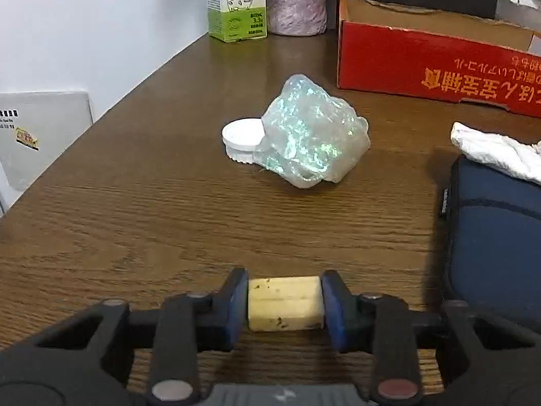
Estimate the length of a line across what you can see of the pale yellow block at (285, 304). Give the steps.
True span ~ 2.0 cm
Opposite edges: (284, 277), (286, 330)
Span in pixels = sqrt((286 - 284)**2 + (330 - 277)**2) = 53 px
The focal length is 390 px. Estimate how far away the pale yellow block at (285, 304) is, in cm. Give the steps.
Distance = focal length * true span / span in pixels = 390 * 2.0 / 53 = 14.7 cm
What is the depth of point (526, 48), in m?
0.507
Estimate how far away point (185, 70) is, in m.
0.430
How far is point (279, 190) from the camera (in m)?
0.235
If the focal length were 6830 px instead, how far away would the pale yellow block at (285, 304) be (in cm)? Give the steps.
Distance = focal length * true span / span in pixels = 6830 * 2.0 / 53 = 257.7 cm
